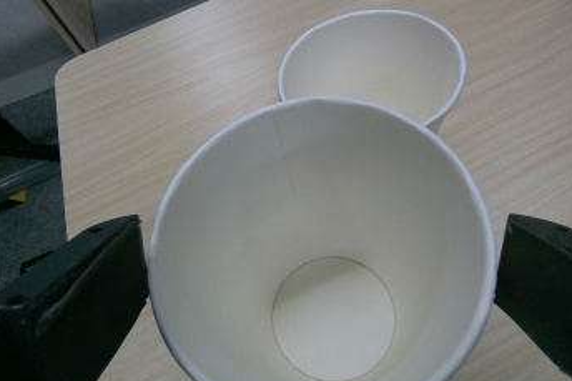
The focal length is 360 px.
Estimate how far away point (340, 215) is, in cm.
15.7
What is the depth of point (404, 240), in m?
0.13
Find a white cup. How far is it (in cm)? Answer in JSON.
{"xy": [323, 265], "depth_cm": 18.6}
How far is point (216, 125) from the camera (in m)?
0.26
